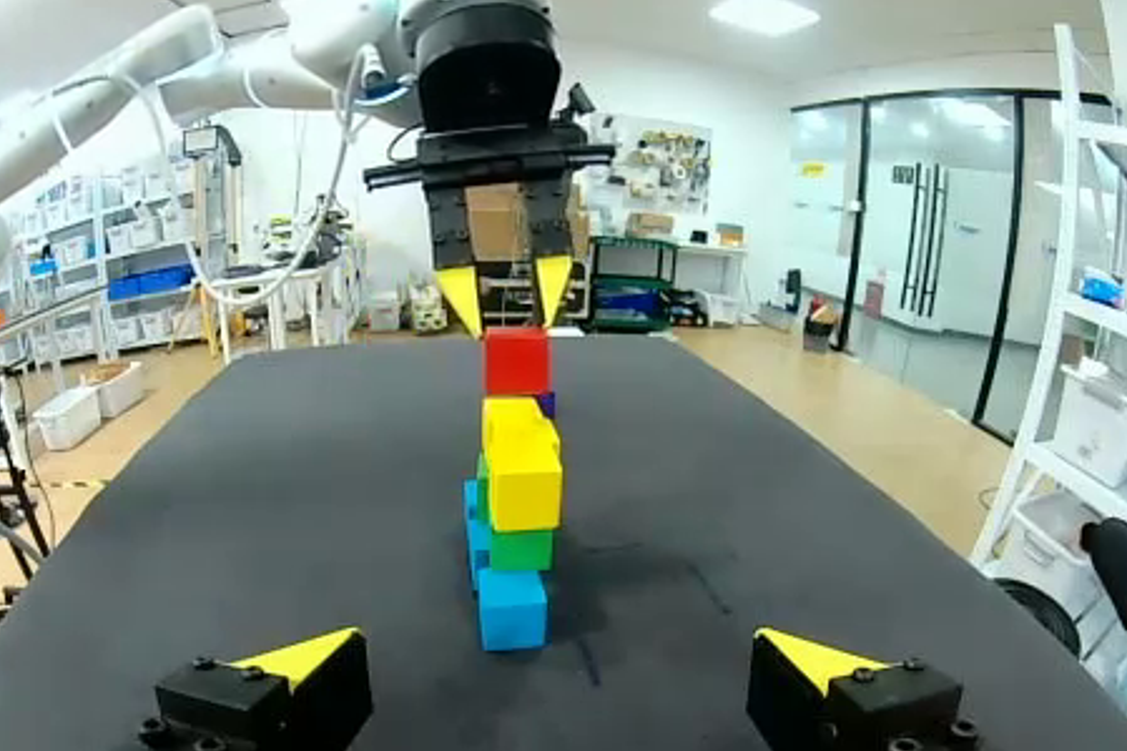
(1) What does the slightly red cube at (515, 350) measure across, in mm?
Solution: My estimate is 31 mm.
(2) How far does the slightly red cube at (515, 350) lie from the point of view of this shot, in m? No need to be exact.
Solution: That's 0.25 m.
